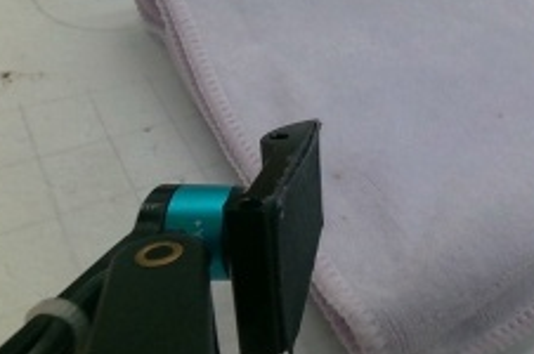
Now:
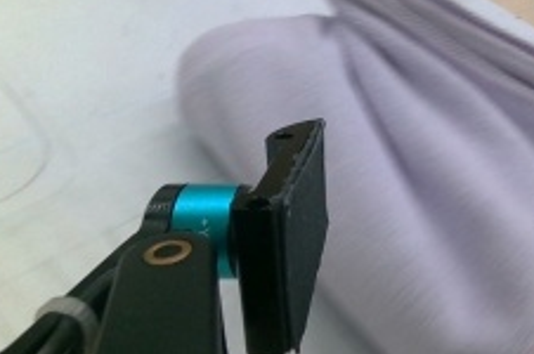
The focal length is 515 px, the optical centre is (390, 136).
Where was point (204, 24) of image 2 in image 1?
out of view
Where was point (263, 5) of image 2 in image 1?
out of view
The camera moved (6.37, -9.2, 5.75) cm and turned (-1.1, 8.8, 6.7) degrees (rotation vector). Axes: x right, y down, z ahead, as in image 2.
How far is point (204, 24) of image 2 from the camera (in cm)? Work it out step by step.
Same point in image 1: out of view, so can't triangulate
Depth ~ 30.2 cm
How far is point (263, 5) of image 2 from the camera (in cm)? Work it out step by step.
Same point in image 1: out of view, so can't triangulate
Depth ~ 33.3 cm
